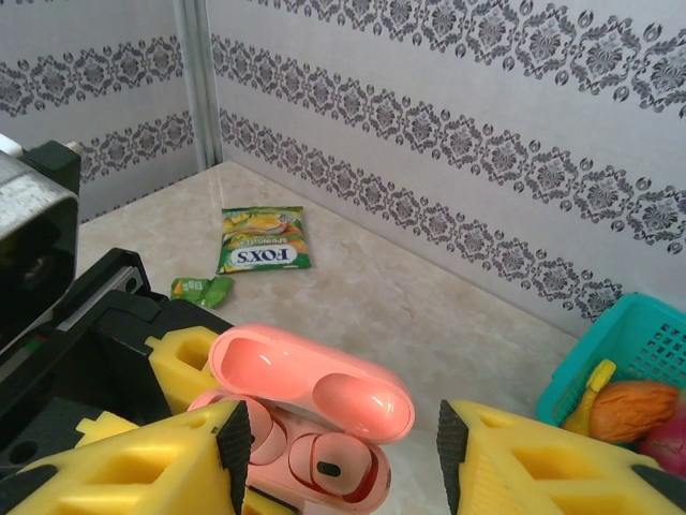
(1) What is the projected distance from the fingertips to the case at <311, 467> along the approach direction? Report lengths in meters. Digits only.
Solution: 0.009
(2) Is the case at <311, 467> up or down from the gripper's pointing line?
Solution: down
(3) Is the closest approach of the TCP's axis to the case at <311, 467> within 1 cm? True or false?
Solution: false
